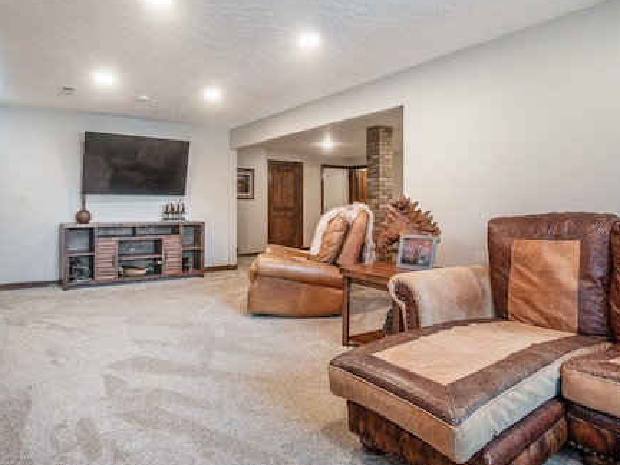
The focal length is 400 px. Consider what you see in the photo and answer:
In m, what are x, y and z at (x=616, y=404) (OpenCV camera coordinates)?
(1.11, 0.62, 1.50)

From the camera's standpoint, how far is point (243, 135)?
6.11m

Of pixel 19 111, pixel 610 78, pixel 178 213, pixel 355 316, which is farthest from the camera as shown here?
pixel 178 213

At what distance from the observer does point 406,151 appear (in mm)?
3527

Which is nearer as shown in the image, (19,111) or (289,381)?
(289,381)

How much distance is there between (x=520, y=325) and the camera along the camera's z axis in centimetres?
212

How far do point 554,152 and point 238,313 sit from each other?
2.97 m

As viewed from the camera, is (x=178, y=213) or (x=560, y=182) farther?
(x=178, y=213)

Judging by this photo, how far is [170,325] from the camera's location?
11.6 ft

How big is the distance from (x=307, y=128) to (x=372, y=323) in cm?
246

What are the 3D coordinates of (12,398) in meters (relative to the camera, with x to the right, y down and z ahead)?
(-1.62, 0.89, 2.21)

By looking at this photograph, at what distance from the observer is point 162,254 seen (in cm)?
557

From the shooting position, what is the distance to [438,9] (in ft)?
7.81

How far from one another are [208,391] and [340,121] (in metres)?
3.04

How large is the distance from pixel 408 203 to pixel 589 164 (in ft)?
3.78

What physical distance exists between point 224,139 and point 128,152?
156 centimetres

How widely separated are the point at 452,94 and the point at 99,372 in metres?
3.23

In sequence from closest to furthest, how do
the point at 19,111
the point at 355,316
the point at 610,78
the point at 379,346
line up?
the point at 379,346 → the point at 610,78 → the point at 355,316 → the point at 19,111

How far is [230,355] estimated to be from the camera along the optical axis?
284 cm

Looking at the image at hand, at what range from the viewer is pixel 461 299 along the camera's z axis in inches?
88.0

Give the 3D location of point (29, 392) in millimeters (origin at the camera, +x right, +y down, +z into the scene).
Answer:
(-1568, 887, 2270)

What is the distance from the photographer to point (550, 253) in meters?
2.11

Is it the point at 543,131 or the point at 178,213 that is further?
the point at 178,213
